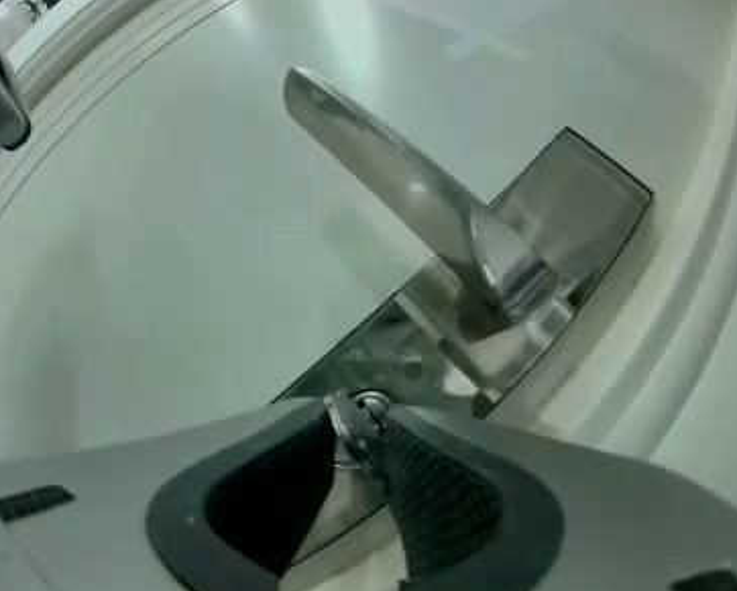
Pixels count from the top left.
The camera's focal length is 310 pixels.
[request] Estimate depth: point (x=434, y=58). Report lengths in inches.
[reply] 7.6in
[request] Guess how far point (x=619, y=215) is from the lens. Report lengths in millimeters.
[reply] 139mm
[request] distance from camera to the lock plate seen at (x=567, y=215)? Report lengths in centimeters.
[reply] 14.5cm
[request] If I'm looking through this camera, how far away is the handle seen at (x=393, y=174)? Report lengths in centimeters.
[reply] 9.6cm
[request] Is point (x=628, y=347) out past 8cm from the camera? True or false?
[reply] True
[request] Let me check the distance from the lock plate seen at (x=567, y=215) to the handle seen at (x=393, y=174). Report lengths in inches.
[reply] 4.4in
